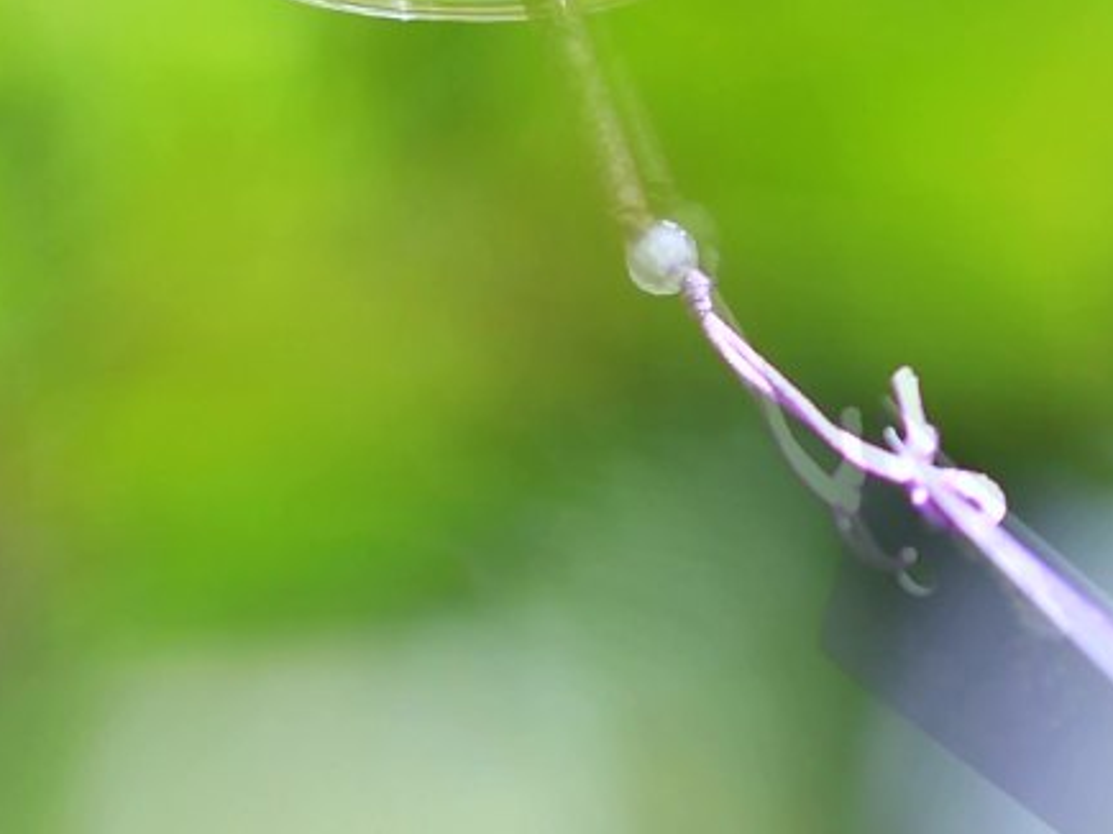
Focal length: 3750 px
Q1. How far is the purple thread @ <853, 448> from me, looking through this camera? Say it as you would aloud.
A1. thirty-eight centimetres

